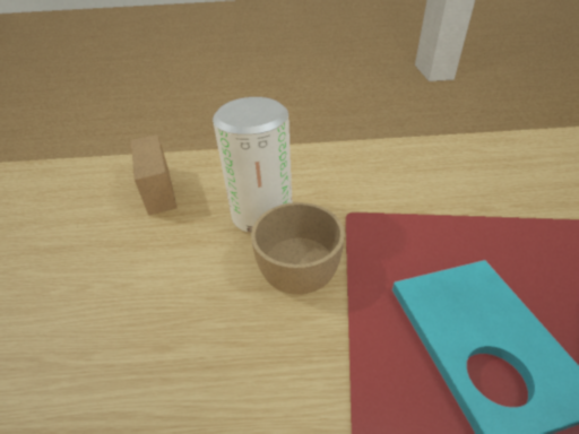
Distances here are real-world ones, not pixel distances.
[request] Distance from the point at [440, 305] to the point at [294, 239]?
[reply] About 15 cm
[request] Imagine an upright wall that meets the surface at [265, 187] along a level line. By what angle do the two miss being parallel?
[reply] About 0°
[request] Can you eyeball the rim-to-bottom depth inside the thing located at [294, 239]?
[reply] About 4 cm
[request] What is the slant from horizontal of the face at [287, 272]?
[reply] About 89°
